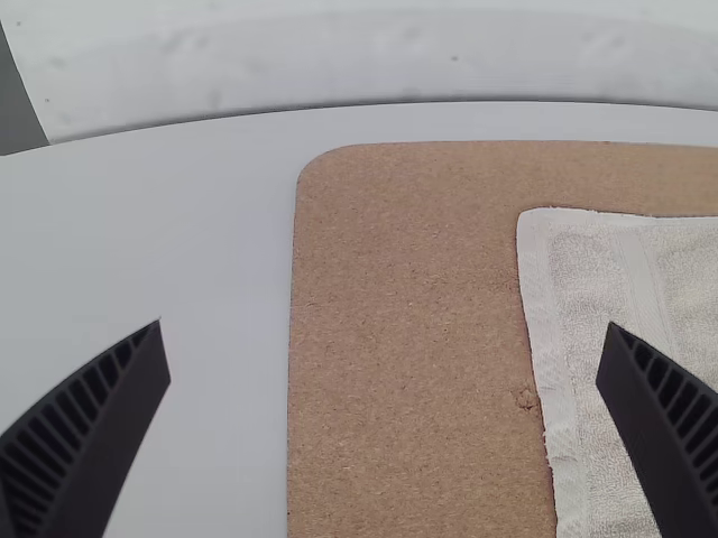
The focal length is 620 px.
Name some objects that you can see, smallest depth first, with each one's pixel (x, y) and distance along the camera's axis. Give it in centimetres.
- brown cork board: [414, 411]; 30.0 cm
- white cloth: [580, 271]; 34.5 cm

